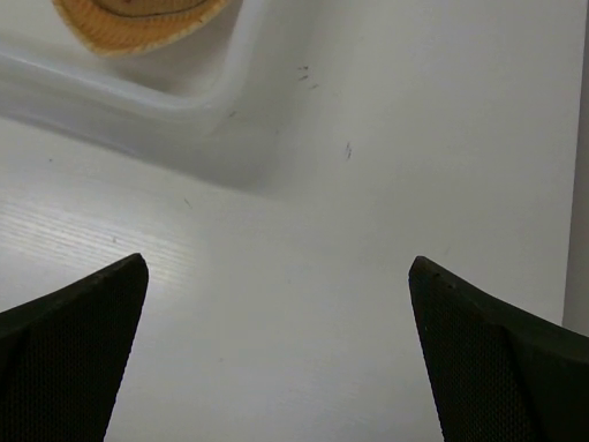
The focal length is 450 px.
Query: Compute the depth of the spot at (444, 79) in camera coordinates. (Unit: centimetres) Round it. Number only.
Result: 47
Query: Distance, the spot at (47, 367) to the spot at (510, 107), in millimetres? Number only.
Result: 487
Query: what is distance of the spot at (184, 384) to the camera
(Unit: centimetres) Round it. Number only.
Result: 38
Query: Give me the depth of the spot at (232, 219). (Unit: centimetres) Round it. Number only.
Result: 41
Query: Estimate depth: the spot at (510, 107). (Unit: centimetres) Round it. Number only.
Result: 47
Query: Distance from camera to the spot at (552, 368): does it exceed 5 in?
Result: Nope
